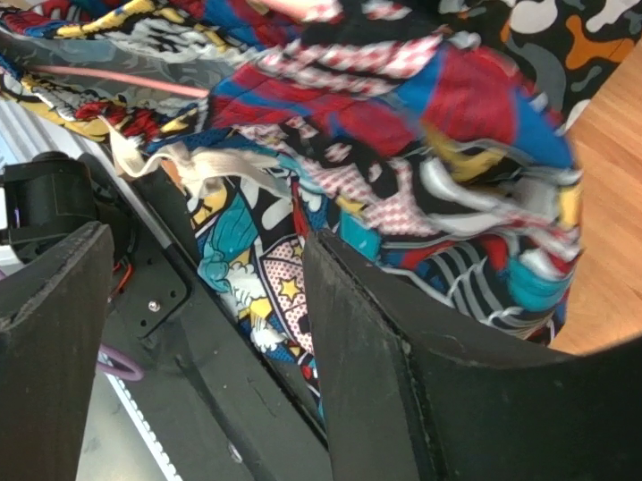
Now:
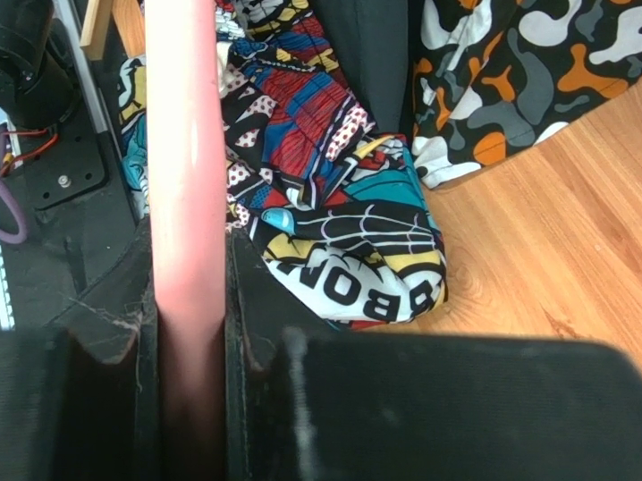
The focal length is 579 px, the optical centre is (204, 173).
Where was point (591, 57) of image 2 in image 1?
[588, 26]
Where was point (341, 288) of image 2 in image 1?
hidden
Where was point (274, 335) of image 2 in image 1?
on the gripper
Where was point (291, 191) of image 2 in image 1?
hidden
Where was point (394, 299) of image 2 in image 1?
hidden
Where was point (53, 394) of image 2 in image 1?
on the gripper
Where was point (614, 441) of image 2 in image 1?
on the gripper
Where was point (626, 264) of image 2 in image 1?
out of view
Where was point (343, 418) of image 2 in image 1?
on the gripper
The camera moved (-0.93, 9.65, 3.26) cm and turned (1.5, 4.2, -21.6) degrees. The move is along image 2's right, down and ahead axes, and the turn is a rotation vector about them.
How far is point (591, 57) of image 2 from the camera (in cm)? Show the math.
In image 1: (588, 26)
Lens distortion: small
With the camera's turn undone = (588, 26) rotated by (-1.5, -4.2, 21.6) degrees = (552, 184)
Disparity in y = 184 − 57 = 127 px
Pixels from centre = 184 − 173 = 11 px
Depth = (focal length × move down − pixels from centre × move ahead) ÷ disparity = (579 × 9.65 − 11 × 3.26) ÷ 127 = (5587.35 − 35.86) ÷ 127 = 5551.49 ÷ 127 = 43.7 cm
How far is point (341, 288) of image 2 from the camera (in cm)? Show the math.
In image 1: hidden, so can't triangulate
Depth ≈ 37.0 cm
